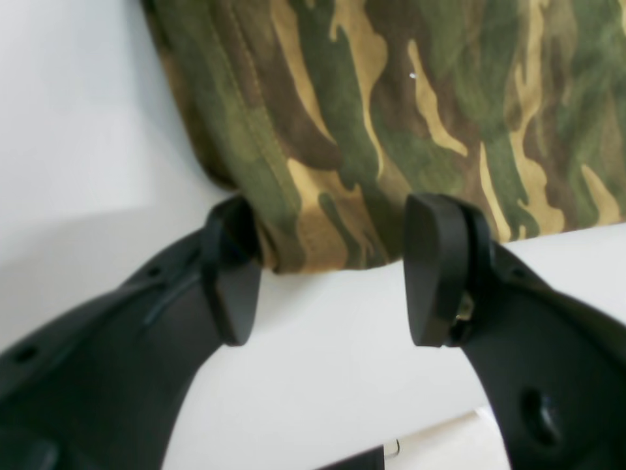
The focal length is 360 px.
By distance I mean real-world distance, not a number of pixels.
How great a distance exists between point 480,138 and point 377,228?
59mm

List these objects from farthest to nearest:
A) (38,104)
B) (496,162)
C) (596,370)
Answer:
(496,162) > (38,104) > (596,370)

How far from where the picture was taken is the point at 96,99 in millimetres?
101

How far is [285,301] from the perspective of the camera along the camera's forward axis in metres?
0.126

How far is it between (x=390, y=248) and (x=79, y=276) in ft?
0.319

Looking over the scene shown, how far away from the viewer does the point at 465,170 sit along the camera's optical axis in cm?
13.4

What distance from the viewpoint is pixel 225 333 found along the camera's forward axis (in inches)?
3.57

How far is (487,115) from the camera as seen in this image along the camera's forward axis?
0.134 m

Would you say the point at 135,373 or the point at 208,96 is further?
the point at 208,96

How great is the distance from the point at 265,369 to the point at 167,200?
68mm

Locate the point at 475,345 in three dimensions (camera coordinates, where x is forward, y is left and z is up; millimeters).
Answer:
(82, -39, -27)

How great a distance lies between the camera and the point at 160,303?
0.239ft

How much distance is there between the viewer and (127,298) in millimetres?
68

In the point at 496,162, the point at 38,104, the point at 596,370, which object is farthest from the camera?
the point at 496,162

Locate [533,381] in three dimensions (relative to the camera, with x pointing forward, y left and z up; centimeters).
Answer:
(6.5, -4.3, -2.9)

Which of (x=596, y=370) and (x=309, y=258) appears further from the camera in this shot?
(x=309, y=258)

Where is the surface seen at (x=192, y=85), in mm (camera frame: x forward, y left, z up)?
(103, 33, 42)

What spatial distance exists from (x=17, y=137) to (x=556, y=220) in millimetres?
195

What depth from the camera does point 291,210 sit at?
0.112 m

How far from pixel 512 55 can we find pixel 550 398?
125mm

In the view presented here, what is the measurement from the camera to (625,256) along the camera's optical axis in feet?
0.555
